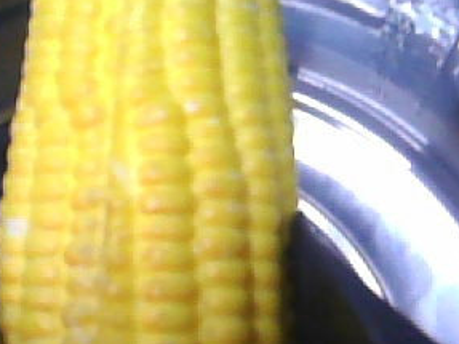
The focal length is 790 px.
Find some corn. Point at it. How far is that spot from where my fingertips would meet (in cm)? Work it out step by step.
Where the fingertips would meet: pixel (145, 308), depth ≈ 11.7 cm
Corn: pixel (149, 202), depth ≈ 9.5 cm
Ahead = object depth - fingertip depth = 9.5 - 11.7 = -2.2 cm
Right of the fingertips ≈ 0.0 cm
Down from the fingertips ≈ -1.9 cm
Straight-line distance = √(ahead² + right² + down²) = √((-2.2)² + 0.0² + (-1.9)²) = 2.9 cm
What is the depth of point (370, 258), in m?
0.224
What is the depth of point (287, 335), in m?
0.103
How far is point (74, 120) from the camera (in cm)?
10.2
